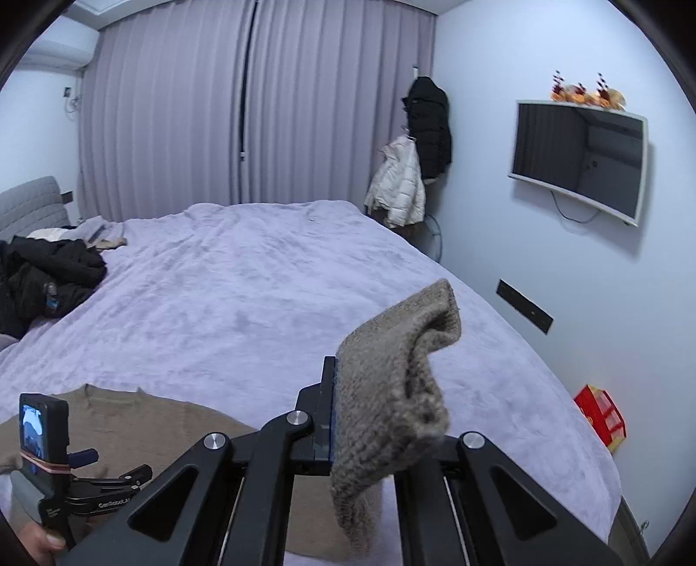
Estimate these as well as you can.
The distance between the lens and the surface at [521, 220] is 109.3 cm.
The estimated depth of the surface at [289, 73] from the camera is 127.4 cm.
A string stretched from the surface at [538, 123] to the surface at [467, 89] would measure 69.8 cm.
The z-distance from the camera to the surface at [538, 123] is 75.7 cm.
